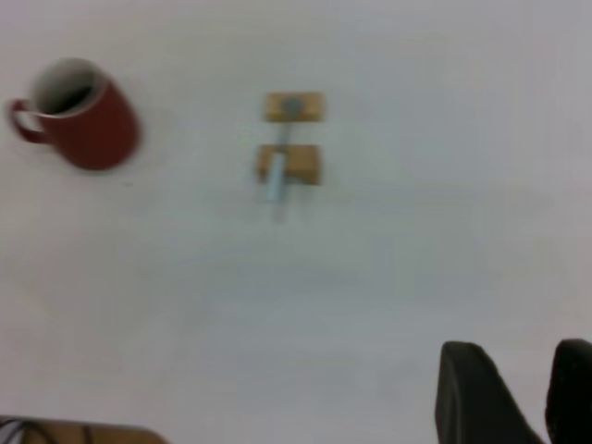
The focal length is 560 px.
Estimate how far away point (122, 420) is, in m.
0.47
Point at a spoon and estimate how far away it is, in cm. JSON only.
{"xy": [277, 177], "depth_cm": 53.3}
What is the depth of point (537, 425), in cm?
43.4
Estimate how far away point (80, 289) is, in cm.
53.8
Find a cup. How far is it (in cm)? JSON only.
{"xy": [88, 125], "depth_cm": 54.6}
